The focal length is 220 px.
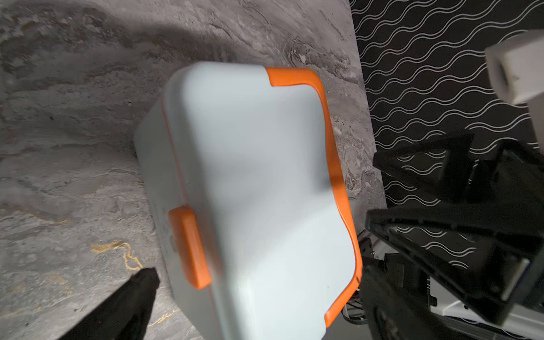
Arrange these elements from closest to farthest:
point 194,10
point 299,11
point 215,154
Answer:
point 215,154, point 194,10, point 299,11

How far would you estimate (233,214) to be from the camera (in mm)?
136

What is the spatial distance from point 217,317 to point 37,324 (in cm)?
15.9

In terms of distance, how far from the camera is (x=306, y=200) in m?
0.180

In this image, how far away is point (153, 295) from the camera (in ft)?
0.312

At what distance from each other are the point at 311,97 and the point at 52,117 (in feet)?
0.775

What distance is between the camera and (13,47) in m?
0.169

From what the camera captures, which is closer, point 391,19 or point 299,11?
point 299,11

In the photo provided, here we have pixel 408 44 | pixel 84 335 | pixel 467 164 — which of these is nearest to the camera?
pixel 84 335

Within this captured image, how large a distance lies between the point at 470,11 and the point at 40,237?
843 mm

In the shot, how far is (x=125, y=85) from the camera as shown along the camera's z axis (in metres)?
0.226

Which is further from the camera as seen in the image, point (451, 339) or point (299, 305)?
point (299, 305)

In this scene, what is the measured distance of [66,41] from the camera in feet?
0.634

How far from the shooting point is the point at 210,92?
130 mm

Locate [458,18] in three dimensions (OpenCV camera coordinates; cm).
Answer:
(44.9, -34.2, 52.9)

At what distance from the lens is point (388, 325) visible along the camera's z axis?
8.9 centimetres

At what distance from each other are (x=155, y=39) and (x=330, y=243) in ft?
0.954

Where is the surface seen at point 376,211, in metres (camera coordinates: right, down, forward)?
(0.075, 0.028, 0.162)

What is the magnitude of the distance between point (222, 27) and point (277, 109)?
0.238m

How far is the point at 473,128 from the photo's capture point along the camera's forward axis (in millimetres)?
538

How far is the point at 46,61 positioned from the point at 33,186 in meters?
0.108

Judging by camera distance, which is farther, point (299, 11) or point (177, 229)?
point (299, 11)

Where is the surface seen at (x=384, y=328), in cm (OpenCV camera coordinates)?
(4.5, 5.9, 9.2)
